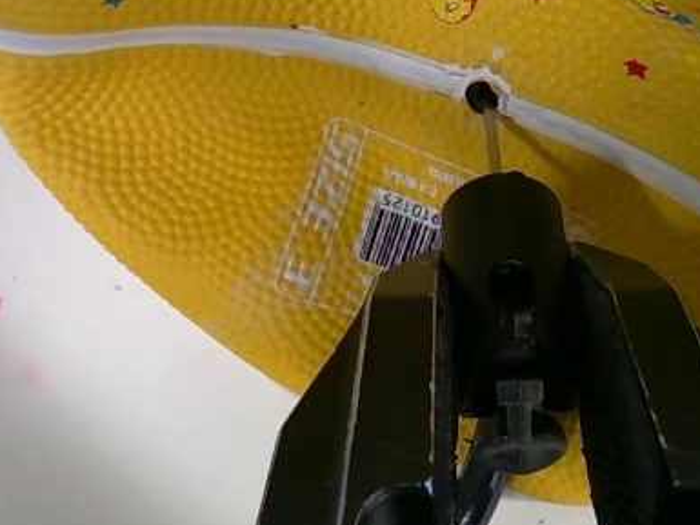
[INFO] closer to viewer the ball @ 219,144 vs pixel 688,326: Pixel 688,326.
[INFO] pixel 495,211 z distance from camera: 9.8 cm.
[INFO] pixel 644,255 camera distance: 10.6 cm.
[INFO] distance from camera to pixel 611,91: 10.2 cm.
[INFO] pixel 244,46 distance to camera: 12.0 cm.
